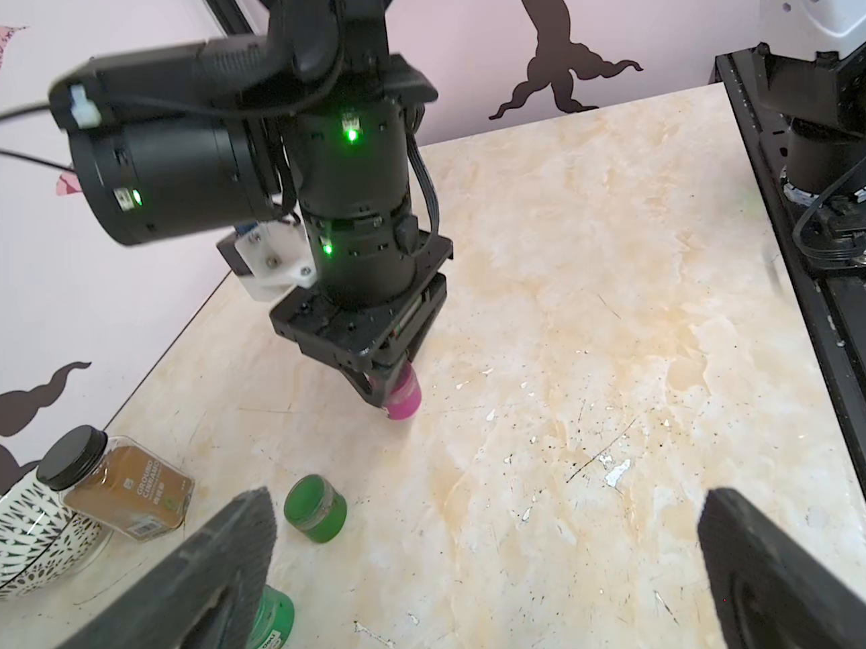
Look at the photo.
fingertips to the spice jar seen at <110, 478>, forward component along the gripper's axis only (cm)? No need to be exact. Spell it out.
seventeen centimetres
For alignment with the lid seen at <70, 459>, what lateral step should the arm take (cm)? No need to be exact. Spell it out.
thirty centimetres left
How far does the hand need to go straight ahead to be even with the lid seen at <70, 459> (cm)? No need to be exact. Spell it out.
seventeen centimetres
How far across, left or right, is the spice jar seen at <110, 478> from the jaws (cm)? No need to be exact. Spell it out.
twenty-eight centimetres left
